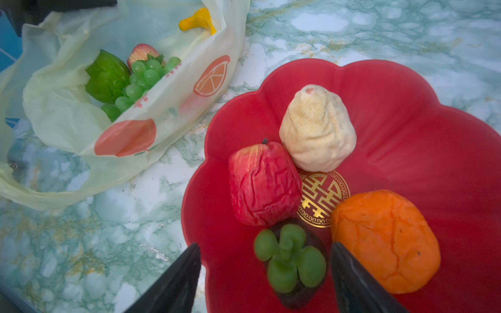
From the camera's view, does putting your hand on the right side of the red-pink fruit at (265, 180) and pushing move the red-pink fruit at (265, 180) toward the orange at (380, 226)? No
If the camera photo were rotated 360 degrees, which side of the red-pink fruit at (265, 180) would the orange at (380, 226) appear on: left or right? Right
